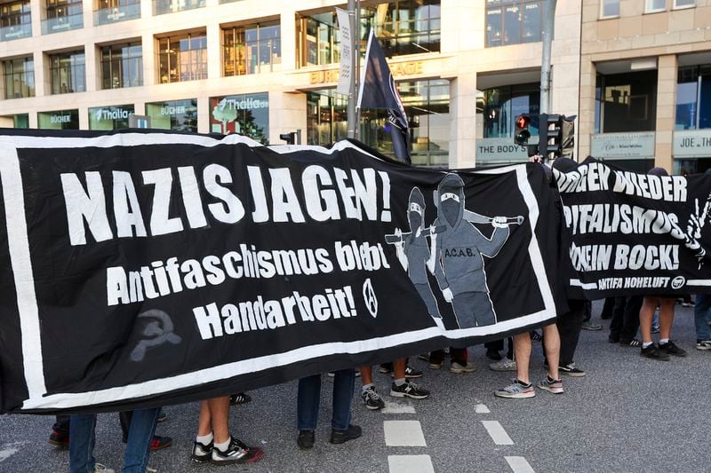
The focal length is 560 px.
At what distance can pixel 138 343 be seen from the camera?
10.4 ft

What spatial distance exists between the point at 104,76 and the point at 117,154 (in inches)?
1242

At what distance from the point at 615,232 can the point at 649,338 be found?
128cm

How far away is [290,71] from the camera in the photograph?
1025 inches

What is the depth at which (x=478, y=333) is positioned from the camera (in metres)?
4.94

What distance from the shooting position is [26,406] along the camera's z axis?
9.39ft

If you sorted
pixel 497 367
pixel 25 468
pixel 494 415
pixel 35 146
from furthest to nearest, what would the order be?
pixel 497 367 > pixel 494 415 > pixel 25 468 > pixel 35 146

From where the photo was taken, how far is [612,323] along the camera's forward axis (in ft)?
23.6

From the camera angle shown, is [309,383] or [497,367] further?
[497,367]

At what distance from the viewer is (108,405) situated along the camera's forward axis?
9.91 ft

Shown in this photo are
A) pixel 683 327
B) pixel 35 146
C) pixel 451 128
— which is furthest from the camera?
pixel 451 128

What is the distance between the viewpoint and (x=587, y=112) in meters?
20.9

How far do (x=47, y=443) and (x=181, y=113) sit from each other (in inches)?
1039

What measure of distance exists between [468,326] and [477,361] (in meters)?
1.71

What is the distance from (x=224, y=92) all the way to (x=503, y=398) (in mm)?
25031

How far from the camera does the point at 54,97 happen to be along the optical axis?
105 ft

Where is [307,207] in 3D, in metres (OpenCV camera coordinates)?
(-0.34, -0.21, 4.00)

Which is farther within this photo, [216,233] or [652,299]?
[652,299]

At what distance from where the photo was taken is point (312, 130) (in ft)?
89.1

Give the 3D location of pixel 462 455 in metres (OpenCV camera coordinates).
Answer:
(0.76, 1.56, 4.00)

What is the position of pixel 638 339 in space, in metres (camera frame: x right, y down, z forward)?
(3.61, 1.31, 7.18)

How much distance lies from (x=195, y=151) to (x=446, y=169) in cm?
241

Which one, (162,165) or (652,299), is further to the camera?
(652,299)
